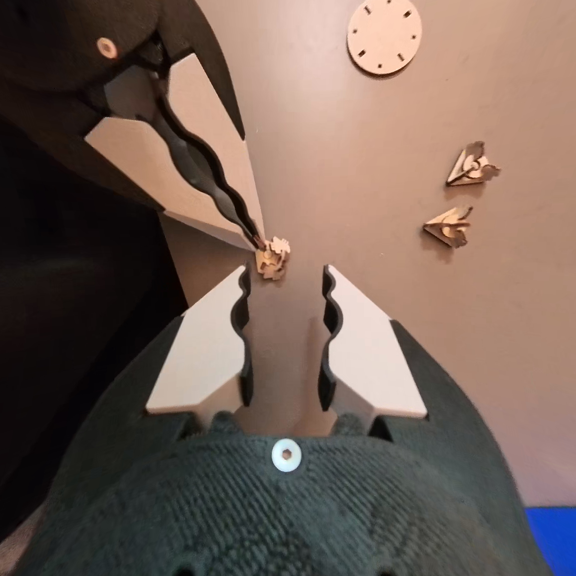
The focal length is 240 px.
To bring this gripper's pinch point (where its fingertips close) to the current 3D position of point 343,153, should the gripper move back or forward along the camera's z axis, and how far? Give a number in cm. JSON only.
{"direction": "forward", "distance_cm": 3.7}

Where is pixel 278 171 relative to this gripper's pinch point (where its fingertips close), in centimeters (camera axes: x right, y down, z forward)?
(-0.7, -7.9, 4.0)

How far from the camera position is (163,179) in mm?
122

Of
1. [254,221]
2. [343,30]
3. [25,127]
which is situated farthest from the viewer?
[343,30]

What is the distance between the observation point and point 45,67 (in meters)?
0.088

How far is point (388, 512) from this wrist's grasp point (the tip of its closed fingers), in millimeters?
124

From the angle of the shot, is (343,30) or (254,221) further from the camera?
(343,30)

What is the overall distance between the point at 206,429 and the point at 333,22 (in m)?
0.270

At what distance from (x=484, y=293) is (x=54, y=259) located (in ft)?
1.040

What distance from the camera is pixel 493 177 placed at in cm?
18.9

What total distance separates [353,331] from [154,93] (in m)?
0.223

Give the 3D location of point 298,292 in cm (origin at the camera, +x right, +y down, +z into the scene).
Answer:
(0.8, 0.3, 20.1)

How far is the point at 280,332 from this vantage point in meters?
0.204

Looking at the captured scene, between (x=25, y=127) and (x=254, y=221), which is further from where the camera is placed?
(x=254, y=221)

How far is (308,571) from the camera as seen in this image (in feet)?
0.121

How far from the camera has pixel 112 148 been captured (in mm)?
108

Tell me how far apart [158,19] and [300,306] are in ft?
0.571

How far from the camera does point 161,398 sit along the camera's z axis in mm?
64

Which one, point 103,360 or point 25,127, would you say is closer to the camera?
point 25,127

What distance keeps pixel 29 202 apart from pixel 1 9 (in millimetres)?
114

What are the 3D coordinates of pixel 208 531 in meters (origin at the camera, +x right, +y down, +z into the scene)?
(-0.013, 0.041, 0.040)

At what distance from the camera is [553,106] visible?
183 millimetres

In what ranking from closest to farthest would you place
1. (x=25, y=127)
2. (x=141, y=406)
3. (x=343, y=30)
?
1. (x=141, y=406)
2. (x=25, y=127)
3. (x=343, y=30)

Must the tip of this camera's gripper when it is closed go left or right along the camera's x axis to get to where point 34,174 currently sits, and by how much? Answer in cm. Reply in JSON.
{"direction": "left", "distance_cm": 17.2}

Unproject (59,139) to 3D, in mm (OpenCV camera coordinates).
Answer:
(-94, -61, 99)

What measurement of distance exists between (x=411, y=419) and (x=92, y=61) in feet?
0.538

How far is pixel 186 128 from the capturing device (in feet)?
0.394
